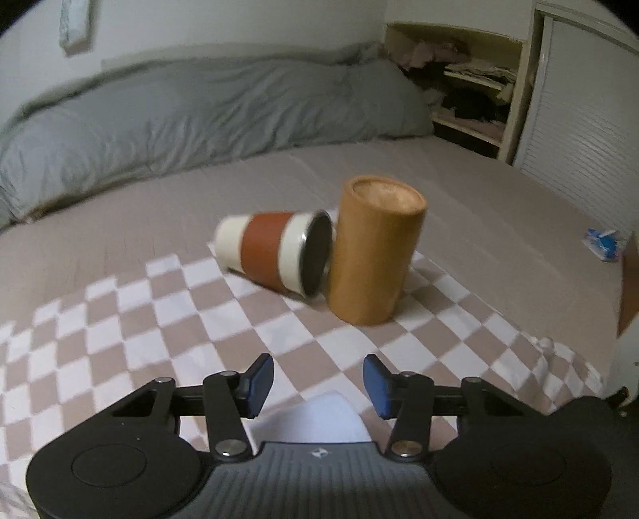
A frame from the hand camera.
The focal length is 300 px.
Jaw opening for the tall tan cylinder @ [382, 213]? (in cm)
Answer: 6.3
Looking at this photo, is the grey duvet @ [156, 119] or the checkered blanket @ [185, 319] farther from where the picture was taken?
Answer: grey duvet
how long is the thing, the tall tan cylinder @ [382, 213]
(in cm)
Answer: 13.2
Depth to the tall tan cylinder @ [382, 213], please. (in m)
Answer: 0.198
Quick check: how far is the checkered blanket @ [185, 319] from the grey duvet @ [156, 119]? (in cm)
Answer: 73.5
